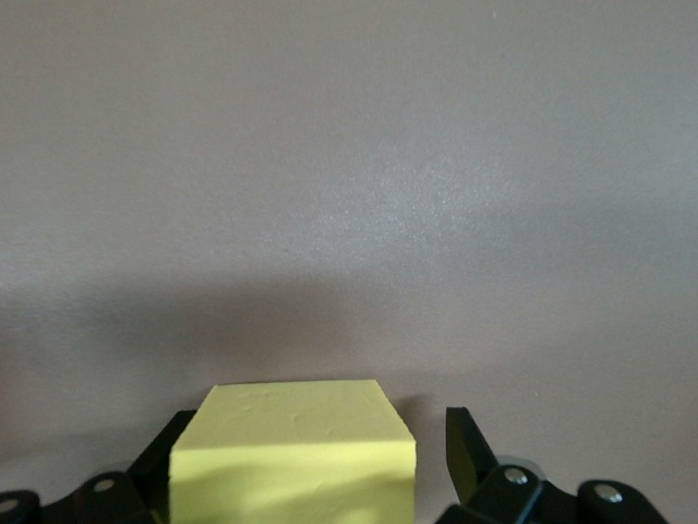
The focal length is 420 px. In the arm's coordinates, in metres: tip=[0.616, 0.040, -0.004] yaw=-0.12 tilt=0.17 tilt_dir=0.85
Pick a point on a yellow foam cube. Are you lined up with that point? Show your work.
Yellow foam cube: pixel (292, 452)
Going straight down, the gripper lands at: (323, 417)
Offset right in the image ≈ -0.009 m
Offset up in the image ≈ 0.011 m (as if seen from straight overhead; perspective puts the point's pixel below the landing spot)
Image right, in the arm's axes = (cos(yaw), sin(yaw)) = (cos(-0.12), sin(-0.12)) = (0.993, -0.120)
Image up, in the arm's axes = (-sin(yaw), cos(yaw)) = (0.120, 0.993)
Move = offset right · image right + offset up · image up = -0.009 · (0.993, -0.120) + 0.011 · (0.120, 0.993) = (-0.008, 0.012) m
Target = tip + move = (0.616, 0.040) + (-0.008, 0.012) = (0.608, 0.052) m
Distance to move = √((-0.008)² + 0.012²) = 0.014 m
Lined up (within 0.02 m)? 0.014 < 0.02, so yes
